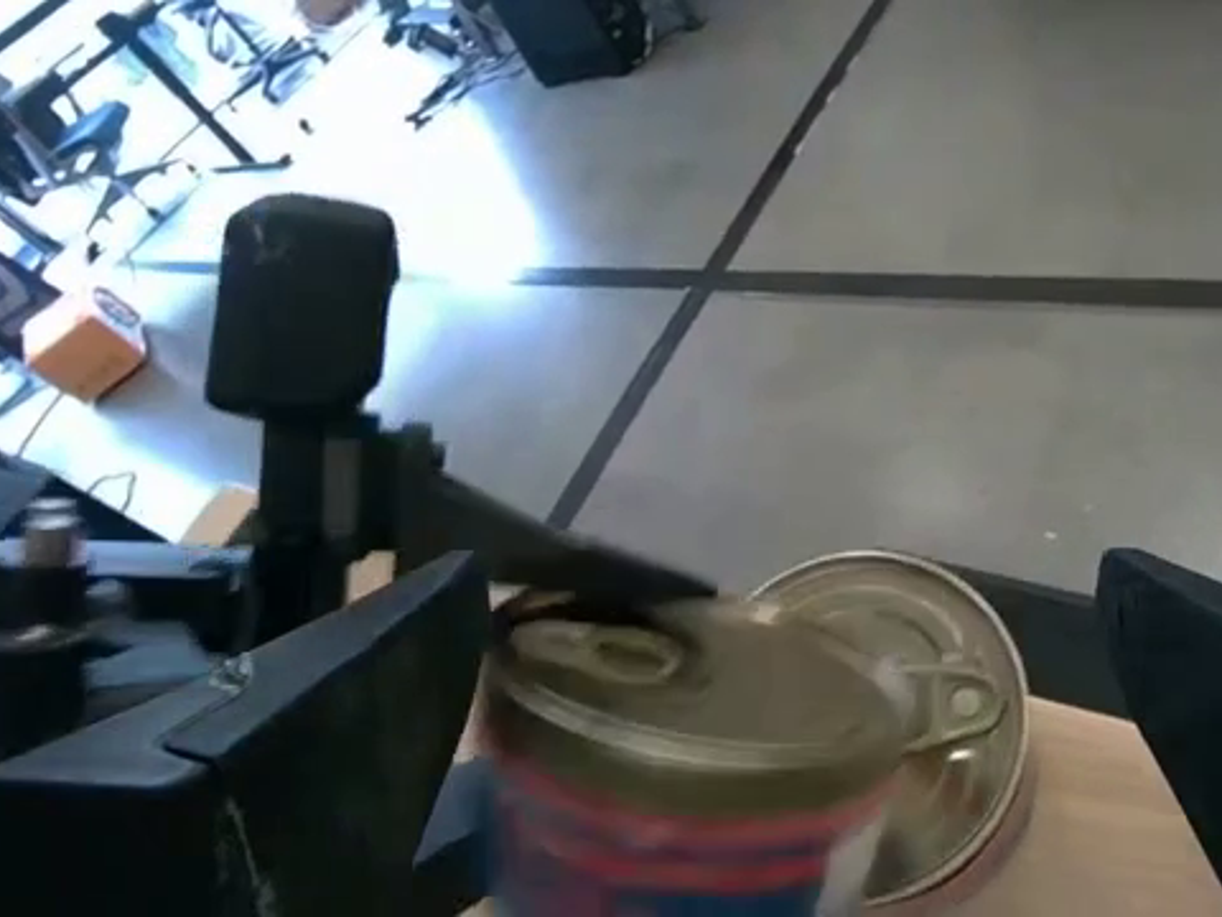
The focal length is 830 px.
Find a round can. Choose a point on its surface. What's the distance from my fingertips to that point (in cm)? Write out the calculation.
Where the fingertips would meet: pixel (814, 597), depth ≈ 10.9 cm
Round can: pixel (696, 737), depth ≈ 14.4 cm
Forward = object depth - fingertip depth = 14.4 - 10.9 = 3.5 cm
Right of the fingertips ≈ -1.7 cm
Down from the fingertips ≈ 3.1 cm
Total distance = √(forward² + right² + down²) = √(3.5² + (-1.7)² + 3.1²) = 5.0 cm
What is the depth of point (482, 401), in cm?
220.1
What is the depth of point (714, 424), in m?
1.799
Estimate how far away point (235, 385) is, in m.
0.141
